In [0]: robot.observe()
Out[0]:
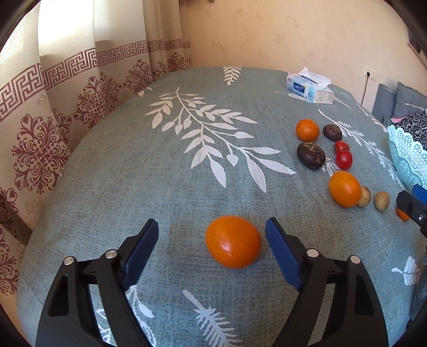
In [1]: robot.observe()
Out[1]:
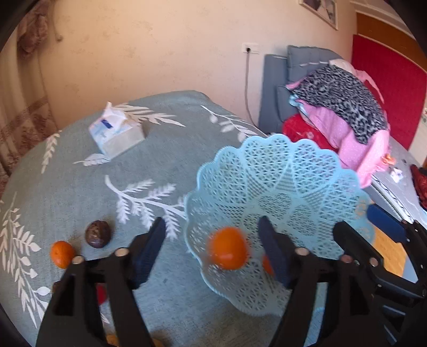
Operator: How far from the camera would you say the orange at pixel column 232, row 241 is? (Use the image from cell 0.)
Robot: 10.2 centimeters
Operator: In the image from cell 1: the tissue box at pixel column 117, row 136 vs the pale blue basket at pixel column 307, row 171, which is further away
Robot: the tissue box
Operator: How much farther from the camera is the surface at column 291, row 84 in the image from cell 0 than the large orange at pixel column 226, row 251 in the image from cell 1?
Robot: 25.6 centimeters
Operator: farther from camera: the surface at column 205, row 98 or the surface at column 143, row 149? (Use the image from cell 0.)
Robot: the surface at column 205, row 98
